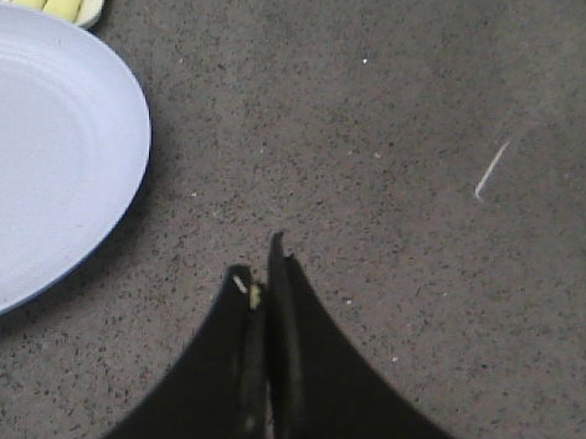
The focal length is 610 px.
Estimate the left/right move needed to align the gripper with the plate @ (4, 120).
Left by 152 mm.
Please tell me the depth of the plate @ (4, 120) as seen from the camera.
Roughly 362 mm.
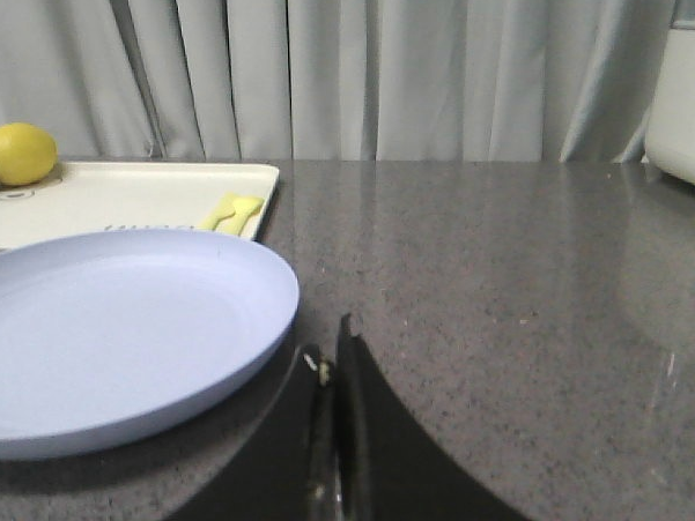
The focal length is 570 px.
Estimate the left/right move needed to align the gripper with the plate @ (98, 339).
Left by 138 mm.
Please tell me the depth of the plate @ (98, 339) as seen from the camera.
Roughly 341 mm.
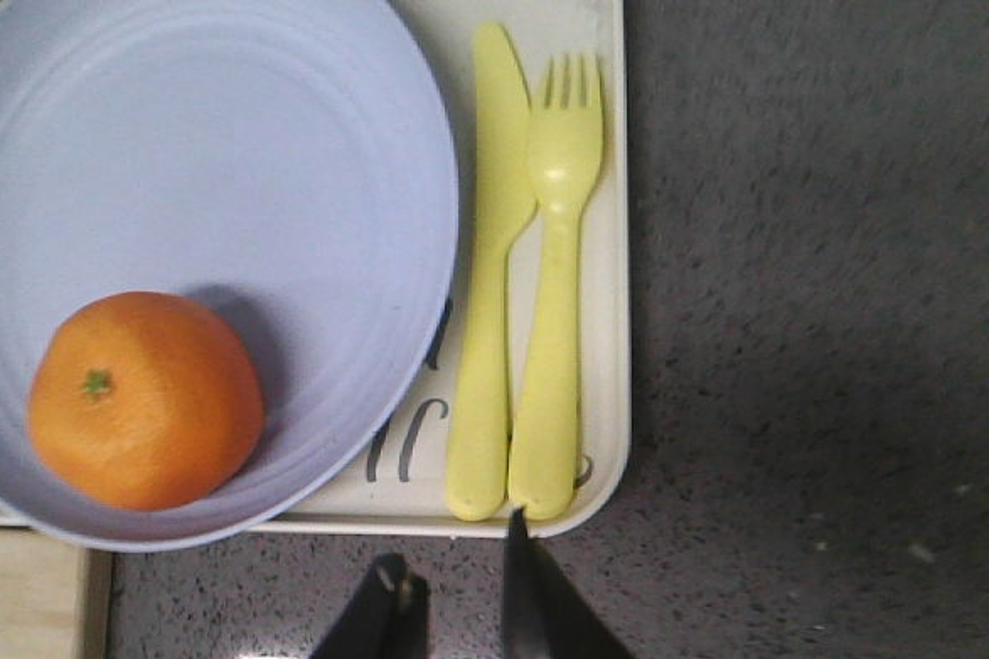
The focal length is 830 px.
Estimate the left/right move needed to align the gripper with the plate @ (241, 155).
Left by 84 mm.
Please tell me the depth of the plate as seen from the camera.
Roughly 324 mm.
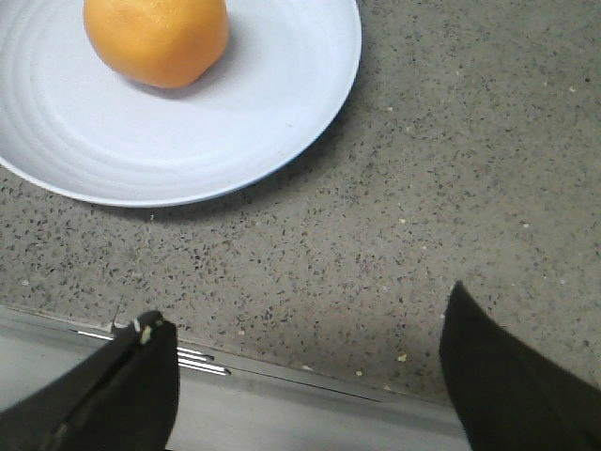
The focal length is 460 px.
Estimate the left/right move needed to align the gripper with the orange.
Left by 72 mm.
Please tell me the depth of the orange as seen from the camera.
Roughly 233 mm.
